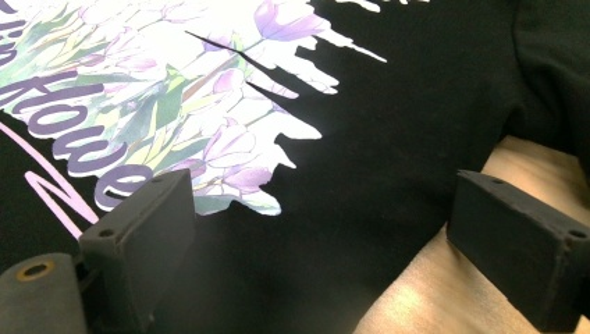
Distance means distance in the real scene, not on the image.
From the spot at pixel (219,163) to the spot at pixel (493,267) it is 88 mm.
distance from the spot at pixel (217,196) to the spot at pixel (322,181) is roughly 36 mm
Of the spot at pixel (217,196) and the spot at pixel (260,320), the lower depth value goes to the spot at pixel (260,320).
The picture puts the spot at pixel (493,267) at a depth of 72 mm.
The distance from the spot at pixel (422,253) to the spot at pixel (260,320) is 55 mm.
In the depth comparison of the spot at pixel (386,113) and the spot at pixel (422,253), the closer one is the spot at pixel (422,253).
